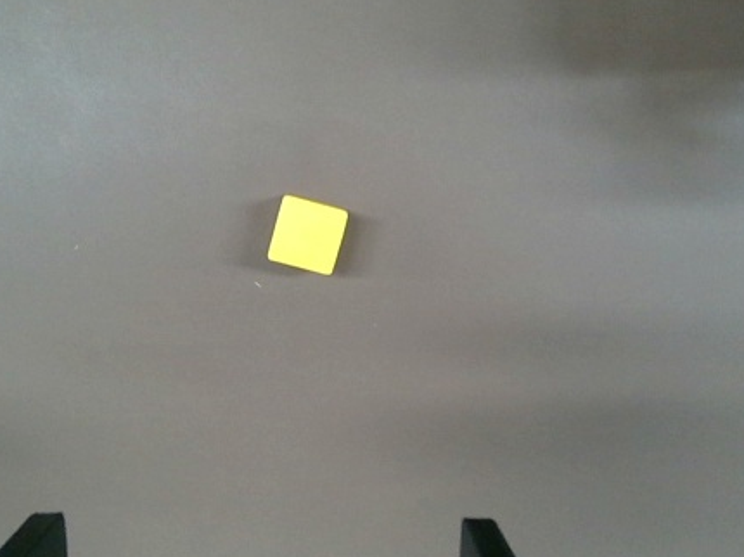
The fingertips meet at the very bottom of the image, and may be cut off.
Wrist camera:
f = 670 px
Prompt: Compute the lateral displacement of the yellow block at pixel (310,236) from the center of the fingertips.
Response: 1.1 cm to the right

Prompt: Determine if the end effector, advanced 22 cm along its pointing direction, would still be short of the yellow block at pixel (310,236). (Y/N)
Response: Y

